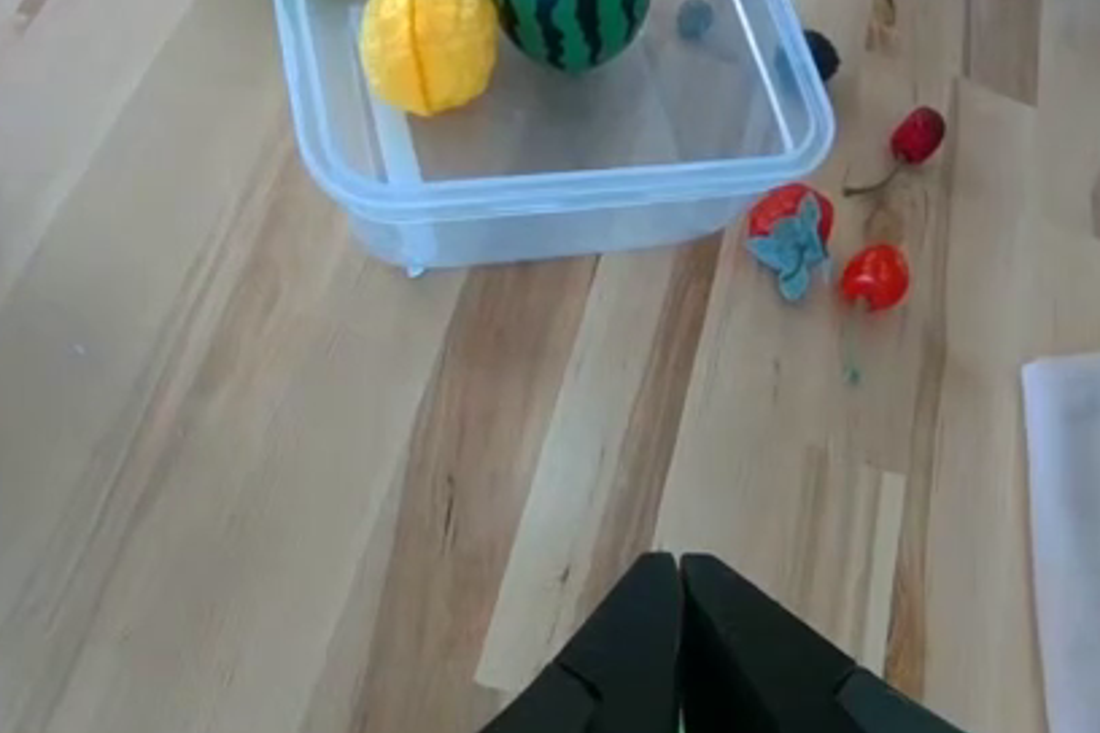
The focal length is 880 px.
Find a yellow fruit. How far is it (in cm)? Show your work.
Pixel: (424, 30)
Opposite edges: (359, 37), (494, 37)
Span in the image = 494 - 359 = 135 px
True span ≈ 4.7 cm
Distance = focal length * true span / span in the image = 880 * 4.7 / 135 = 30.6 cm
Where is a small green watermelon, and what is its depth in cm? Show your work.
Pixel: (567, 4)
Opposite edges: (502, 14), (645, 14)
Span in the image = 645 - 502 = 143 px
True span ≈ 5.1 cm
Distance = focal length * true span / span in the image = 880 * 5.1 / 143 = 31.4 cm
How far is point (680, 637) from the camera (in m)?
0.082
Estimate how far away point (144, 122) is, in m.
0.302
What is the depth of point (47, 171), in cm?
28.8
